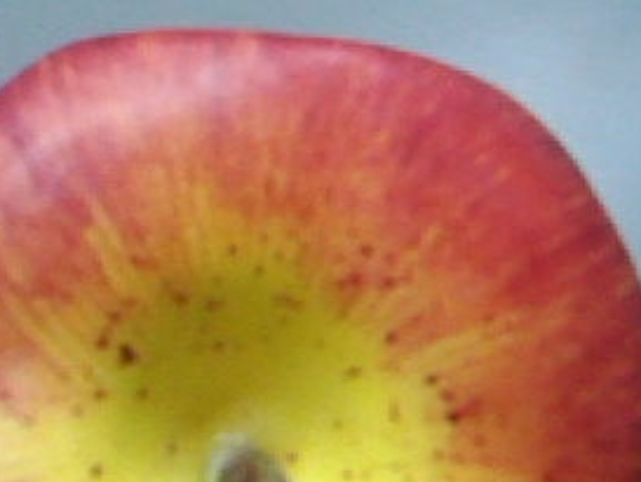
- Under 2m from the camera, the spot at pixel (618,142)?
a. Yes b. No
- a
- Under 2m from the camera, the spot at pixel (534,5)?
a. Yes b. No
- a
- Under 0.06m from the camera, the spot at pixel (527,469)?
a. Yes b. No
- b
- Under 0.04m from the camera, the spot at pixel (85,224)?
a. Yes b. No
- b
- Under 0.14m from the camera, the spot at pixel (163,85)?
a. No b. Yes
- b
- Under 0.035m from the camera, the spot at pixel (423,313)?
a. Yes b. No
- b
